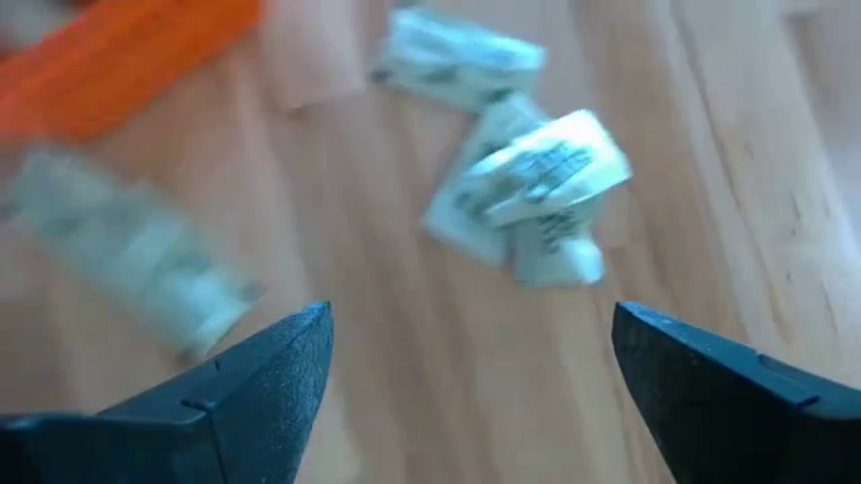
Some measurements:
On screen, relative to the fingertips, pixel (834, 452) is lower.
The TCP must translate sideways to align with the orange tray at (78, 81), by 11.5 cm to the left.
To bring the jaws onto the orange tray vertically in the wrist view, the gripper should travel 5.6 cm up.
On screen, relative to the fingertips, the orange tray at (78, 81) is higher.
